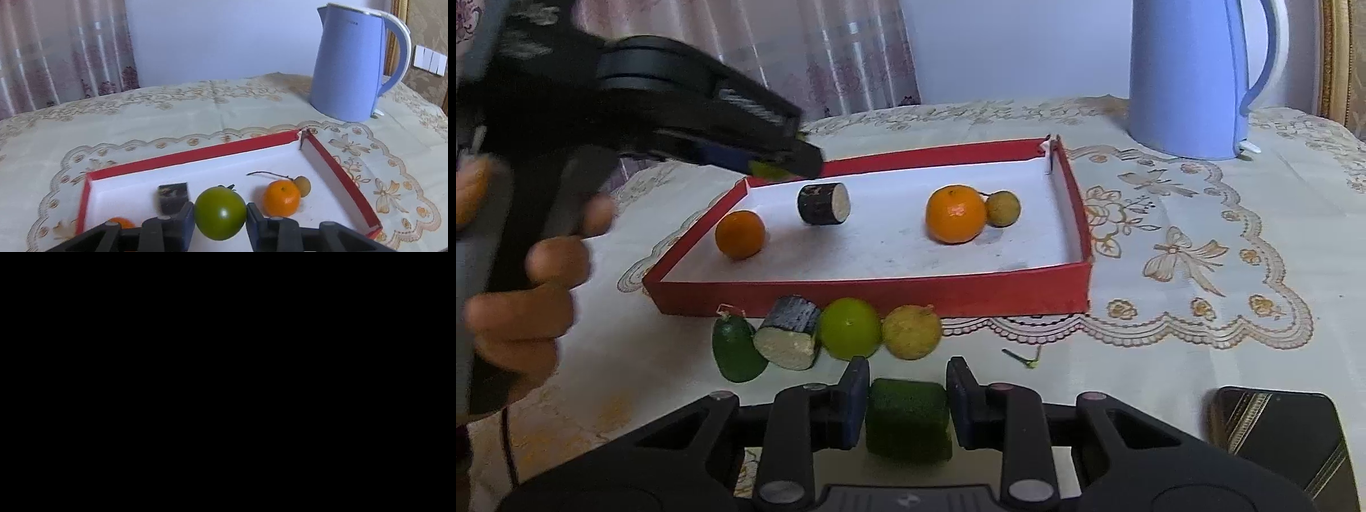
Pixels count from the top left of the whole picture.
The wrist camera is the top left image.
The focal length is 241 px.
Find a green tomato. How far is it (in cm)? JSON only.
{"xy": [220, 213], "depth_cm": 13.2}
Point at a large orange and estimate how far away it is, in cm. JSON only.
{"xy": [281, 198], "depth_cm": 24.5}
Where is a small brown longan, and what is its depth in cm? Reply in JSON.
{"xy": [302, 185], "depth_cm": 27.1}
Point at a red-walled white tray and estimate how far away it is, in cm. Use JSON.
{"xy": [193, 155], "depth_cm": 31.2}
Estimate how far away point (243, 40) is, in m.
1.030
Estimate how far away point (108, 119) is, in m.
0.450
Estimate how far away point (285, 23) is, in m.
0.961
